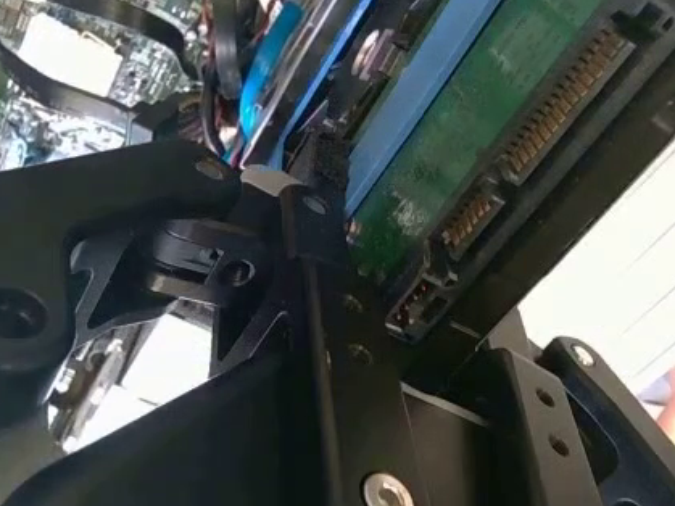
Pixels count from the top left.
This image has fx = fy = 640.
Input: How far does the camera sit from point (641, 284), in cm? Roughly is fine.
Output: About 42 centimetres from the camera.
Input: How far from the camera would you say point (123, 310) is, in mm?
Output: The depth is 101 millimetres.
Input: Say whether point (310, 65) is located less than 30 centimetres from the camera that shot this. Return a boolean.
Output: true
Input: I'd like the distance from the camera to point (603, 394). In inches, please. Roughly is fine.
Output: 4 inches.
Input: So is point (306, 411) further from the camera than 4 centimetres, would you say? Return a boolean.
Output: true
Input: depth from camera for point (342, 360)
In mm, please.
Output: 80 millimetres or so.
